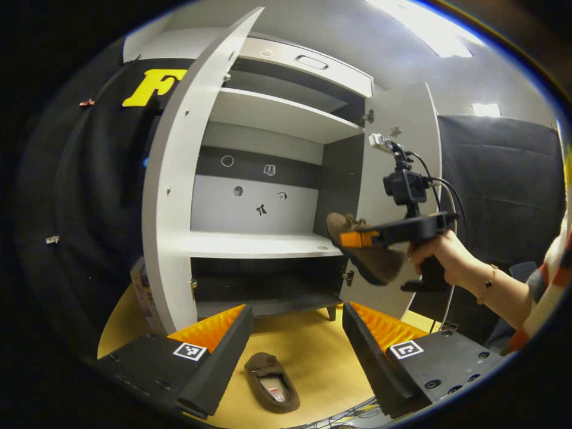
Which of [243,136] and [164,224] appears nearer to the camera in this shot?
[164,224]

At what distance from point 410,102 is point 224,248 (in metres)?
0.679

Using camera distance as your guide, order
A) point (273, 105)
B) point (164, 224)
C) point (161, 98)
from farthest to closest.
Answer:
point (161, 98)
point (273, 105)
point (164, 224)

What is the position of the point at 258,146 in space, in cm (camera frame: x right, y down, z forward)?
(-10.6, -28.7, 66.8)

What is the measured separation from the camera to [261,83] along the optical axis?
537 millimetres

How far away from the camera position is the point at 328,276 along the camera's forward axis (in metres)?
0.646

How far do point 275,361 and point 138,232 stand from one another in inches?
32.55

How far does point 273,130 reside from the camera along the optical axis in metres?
0.663

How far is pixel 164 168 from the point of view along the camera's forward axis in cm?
15.7

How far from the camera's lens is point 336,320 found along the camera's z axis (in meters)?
0.583

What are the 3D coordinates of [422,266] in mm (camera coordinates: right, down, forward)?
(194, 83, 212)

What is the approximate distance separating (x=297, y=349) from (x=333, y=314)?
212 millimetres

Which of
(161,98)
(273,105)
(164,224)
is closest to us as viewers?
(164,224)

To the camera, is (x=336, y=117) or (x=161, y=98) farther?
(x=161, y=98)

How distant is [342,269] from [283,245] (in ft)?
0.727

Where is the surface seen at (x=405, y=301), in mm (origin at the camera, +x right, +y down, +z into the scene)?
(292, 245, 356)

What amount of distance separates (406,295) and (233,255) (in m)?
0.433

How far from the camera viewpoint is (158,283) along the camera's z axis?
0.159m

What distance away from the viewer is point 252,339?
45.2 centimetres

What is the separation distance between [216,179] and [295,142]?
348 millimetres

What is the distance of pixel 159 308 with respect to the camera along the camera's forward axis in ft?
0.528

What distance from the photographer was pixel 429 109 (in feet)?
1.024
